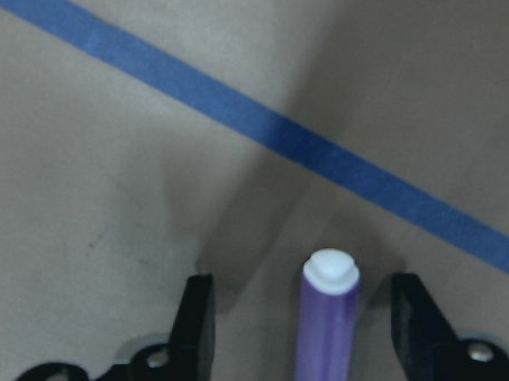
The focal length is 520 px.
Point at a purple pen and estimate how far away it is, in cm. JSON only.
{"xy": [332, 277], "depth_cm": 14.0}
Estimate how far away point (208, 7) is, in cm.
12.9
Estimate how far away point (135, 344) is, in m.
0.162
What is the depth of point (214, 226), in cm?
14.8
